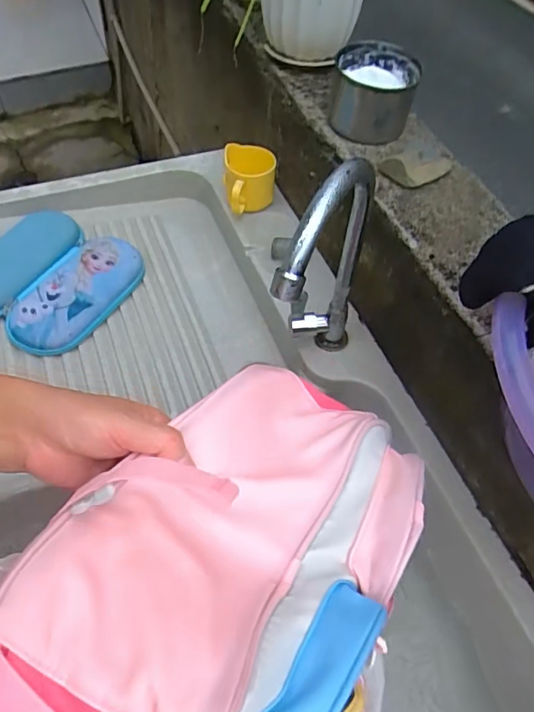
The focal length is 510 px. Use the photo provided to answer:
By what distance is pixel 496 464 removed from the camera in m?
0.506

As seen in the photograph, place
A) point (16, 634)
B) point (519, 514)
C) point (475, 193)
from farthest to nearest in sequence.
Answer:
point (475, 193) → point (519, 514) → point (16, 634)

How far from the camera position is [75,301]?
2.227ft

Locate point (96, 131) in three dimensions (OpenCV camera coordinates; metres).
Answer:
(-0.653, -0.862, 1.950)

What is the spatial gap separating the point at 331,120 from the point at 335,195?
0.342 meters

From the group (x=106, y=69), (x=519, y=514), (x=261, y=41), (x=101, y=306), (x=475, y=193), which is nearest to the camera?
(x=519, y=514)

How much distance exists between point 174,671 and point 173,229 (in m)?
0.683

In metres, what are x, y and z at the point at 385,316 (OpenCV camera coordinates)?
(0.150, -0.049, 0.642)

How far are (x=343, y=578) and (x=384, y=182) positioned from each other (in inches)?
17.76

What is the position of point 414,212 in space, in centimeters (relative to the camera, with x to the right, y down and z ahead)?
(16.6, -16.1, 57.2)

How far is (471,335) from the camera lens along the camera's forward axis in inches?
19.32

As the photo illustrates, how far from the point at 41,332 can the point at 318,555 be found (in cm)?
48.1

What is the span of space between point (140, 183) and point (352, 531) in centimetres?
67.3

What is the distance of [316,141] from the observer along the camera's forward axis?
673 millimetres

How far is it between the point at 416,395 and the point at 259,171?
0.386 meters

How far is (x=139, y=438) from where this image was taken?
1.070 ft

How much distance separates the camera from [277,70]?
72.6 centimetres

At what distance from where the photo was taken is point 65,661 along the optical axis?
23.7 cm

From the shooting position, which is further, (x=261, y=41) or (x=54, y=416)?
(x=261, y=41)

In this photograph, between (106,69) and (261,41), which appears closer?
(261,41)

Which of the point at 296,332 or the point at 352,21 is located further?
the point at 352,21

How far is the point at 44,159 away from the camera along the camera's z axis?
1957 mm

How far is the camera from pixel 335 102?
65.0cm
